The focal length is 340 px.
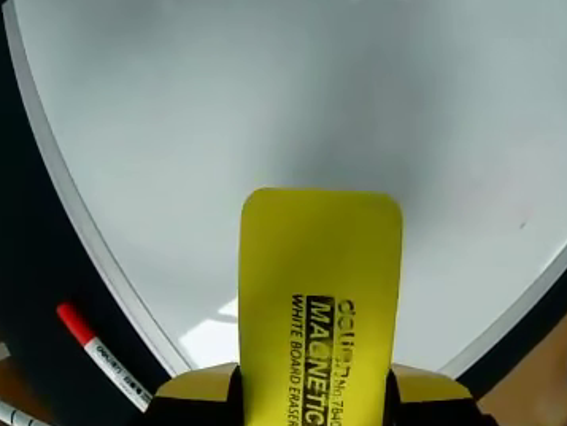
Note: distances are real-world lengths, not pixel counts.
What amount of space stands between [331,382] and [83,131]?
0.795ft

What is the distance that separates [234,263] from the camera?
0.22 m

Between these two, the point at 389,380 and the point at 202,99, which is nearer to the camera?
the point at 389,380

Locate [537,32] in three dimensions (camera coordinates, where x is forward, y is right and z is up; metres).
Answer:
(0.220, 0.241, 0.181)

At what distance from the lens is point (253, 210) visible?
99 mm

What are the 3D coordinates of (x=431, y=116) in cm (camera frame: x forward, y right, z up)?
(21.8, 10.5, 7.0)

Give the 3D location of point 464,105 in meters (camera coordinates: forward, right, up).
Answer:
(0.218, 0.135, 0.083)

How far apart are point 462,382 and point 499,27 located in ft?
1.02

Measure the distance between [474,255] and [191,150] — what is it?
21.4 cm

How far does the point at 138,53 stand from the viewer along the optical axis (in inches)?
8.76

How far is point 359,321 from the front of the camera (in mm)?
90

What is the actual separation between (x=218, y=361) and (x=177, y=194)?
0.12 meters

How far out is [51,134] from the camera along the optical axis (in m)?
0.22

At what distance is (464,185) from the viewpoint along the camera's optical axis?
216mm

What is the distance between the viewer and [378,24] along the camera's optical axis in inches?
8.72

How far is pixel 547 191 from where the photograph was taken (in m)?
0.22

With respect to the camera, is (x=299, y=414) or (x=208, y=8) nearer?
(x=299, y=414)

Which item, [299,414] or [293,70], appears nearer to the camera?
[299,414]

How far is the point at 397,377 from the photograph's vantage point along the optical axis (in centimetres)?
8.6

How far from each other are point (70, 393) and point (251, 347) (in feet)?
0.82

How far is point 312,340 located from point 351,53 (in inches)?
8.06
